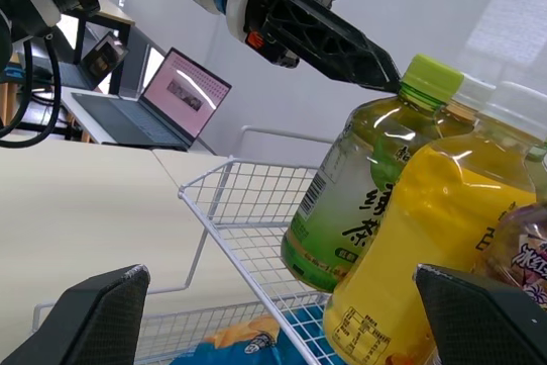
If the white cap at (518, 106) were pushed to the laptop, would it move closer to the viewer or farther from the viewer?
Farther

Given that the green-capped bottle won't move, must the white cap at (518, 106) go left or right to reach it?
Left

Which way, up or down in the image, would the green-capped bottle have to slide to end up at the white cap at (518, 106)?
Up

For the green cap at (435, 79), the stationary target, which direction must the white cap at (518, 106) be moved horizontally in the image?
Left

